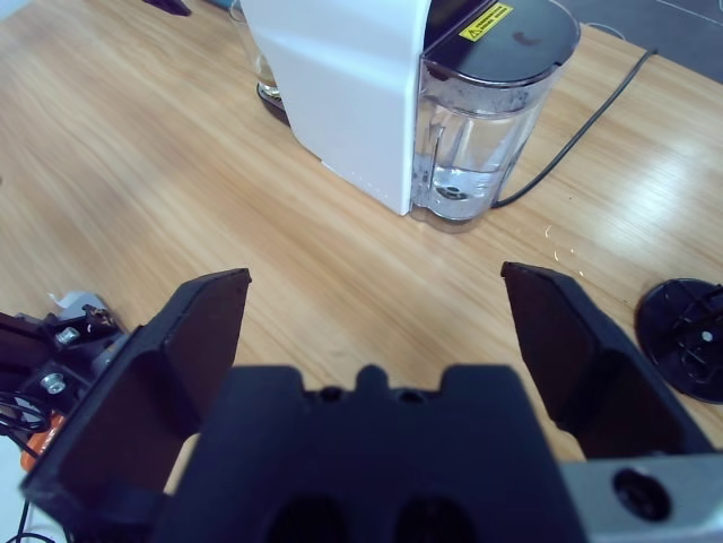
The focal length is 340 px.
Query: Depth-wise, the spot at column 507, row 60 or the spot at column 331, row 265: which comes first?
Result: The spot at column 507, row 60.
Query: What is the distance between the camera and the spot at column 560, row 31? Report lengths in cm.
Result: Around 20.6 centimeters.
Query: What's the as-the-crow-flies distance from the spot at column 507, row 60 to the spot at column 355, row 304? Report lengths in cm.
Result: Around 21.8 centimeters.
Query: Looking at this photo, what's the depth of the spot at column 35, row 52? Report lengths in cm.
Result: Around 53.8 centimeters.
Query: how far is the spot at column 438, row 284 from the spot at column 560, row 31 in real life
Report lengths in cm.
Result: Around 20.5 centimeters.
